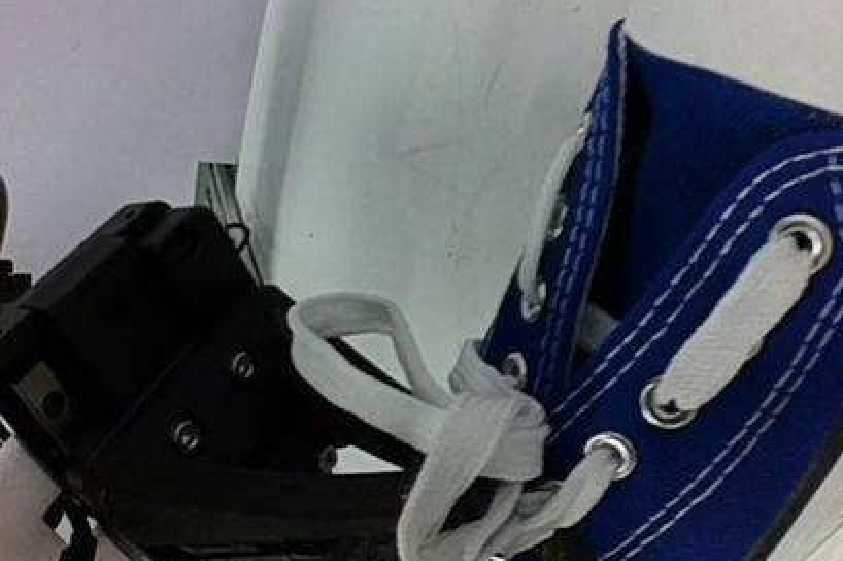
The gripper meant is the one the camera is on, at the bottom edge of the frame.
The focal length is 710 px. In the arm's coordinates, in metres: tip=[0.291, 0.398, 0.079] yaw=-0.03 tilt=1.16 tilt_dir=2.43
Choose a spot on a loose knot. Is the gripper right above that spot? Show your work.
Loose knot: pixel (510, 434)
Spot straight below the gripper: (654, 510)
Offset right in the picture ≈ -0.014 m
Offset up in the picture ≈ 0.015 m
Picture right, in the arm's axes = (cos(yaw), sin(yaw)) = (cos(-0.03), sin(-0.03)) = (1.000, -0.030)
Picture up, in the arm's axes = (-sin(yaw), cos(yaw)) = (0.030, 1.000)
Move = offset right * picture right + offset up * picture up = -0.014 * (1.000, -0.030) + 0.015 * (0.030, 1.000) = (-0.014, 0.015) m
Target = tip + move = (0.291, 0.398) + (-0.014, 0.015) = (0.277, 0.413) m
Length of the move = sqrt((-0.014)^2 + 0.015^2) = 0.021 m
Lined up (within 0.02 m)? 0.021 >= 0.02, so no
